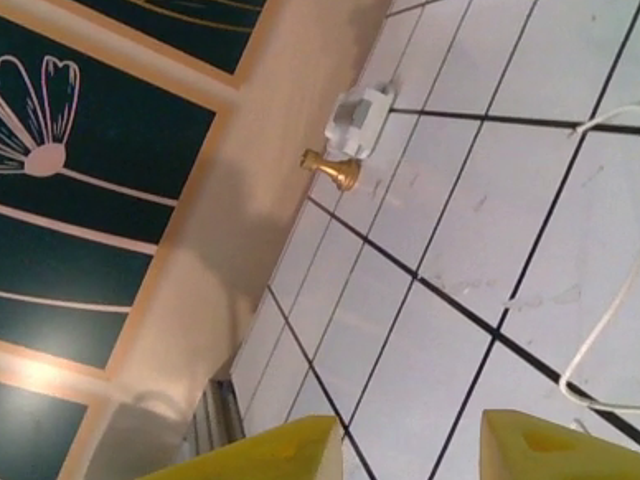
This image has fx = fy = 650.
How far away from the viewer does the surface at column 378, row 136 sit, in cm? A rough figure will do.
about 53cm

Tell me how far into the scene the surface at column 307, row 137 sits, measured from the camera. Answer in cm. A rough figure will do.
about 74cm

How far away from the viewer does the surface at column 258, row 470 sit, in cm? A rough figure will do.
about 8cm

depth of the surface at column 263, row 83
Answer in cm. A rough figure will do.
about 71cm

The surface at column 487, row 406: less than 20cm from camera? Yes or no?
no

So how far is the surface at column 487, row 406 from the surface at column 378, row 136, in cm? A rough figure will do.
about 30cm

